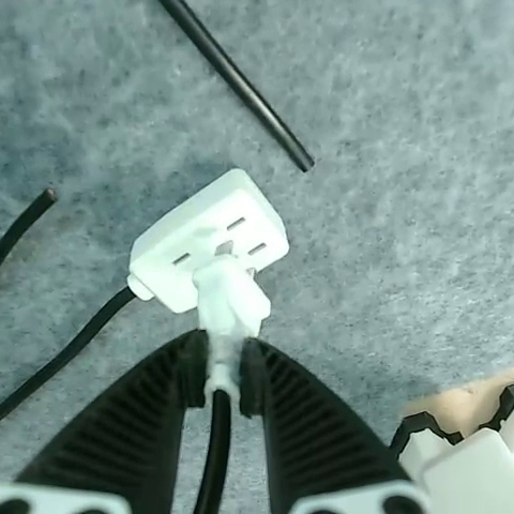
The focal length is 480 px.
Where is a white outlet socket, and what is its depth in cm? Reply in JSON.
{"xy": [228, 218], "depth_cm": 14.8}
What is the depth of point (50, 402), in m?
0.21
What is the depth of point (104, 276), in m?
0.18
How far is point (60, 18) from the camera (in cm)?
13.3
